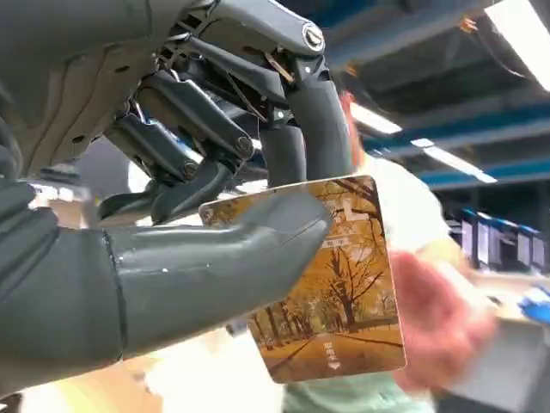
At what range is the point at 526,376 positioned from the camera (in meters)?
2.053

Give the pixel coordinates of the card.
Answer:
(334, 292)

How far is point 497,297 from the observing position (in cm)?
206.7

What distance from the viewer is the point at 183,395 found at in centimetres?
51.3

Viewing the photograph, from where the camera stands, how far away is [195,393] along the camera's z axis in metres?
0.521
